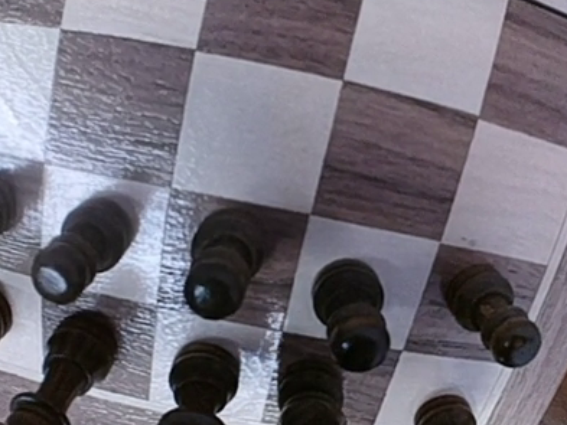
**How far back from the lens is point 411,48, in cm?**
Approximately 9.4 cm.

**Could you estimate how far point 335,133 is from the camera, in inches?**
3.9 in.

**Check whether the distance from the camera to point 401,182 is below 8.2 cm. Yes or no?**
no

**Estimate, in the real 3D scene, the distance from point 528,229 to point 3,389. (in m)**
I get 0.149 m.

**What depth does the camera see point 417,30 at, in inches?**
The depth is 3.7 in.

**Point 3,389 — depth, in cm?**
The depth is 12.1 cm.

